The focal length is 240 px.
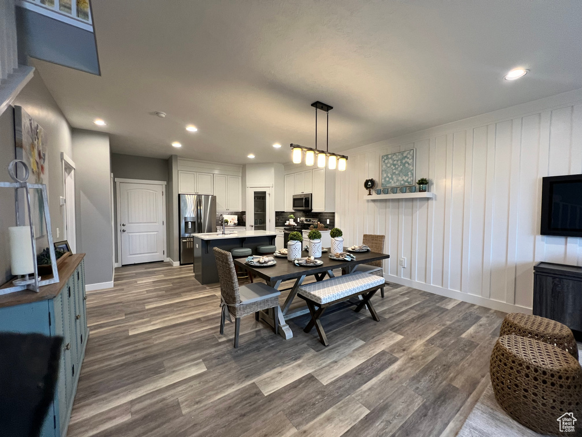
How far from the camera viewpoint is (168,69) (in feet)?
7.11

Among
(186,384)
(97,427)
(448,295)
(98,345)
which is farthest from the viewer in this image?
(448,295)

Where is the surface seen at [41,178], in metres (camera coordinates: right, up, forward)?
(-2.23, 0.35, 2.13)

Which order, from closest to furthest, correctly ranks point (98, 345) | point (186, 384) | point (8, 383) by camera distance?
point (8, 383), point (186, 384), point (98, 345)

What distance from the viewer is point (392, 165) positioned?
425 centimetres

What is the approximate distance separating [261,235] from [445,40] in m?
3.85

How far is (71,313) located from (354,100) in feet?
10.8

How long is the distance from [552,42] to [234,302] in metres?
3.31

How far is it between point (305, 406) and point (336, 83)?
9.09 feet

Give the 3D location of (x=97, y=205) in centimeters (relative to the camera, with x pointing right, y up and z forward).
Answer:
(-322, 21, 396)

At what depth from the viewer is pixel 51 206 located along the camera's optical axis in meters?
2.51

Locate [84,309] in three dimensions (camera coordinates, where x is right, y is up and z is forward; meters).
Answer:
(-2.00, -0.88, 2.31)

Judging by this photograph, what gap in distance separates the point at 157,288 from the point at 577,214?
5.68m

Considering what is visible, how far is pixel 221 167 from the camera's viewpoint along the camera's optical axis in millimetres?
6426

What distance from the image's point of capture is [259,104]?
2.88 metres

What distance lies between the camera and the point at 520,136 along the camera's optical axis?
9.67 feet

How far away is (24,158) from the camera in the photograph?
1.72m

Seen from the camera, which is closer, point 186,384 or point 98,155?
point 186,384

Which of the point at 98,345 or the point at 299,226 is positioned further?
the point at 299,226

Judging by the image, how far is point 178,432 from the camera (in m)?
1.43

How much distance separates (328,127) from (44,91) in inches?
132

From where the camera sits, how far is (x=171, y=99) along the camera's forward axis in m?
2.76

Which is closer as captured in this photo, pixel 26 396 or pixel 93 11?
pixel 26 396
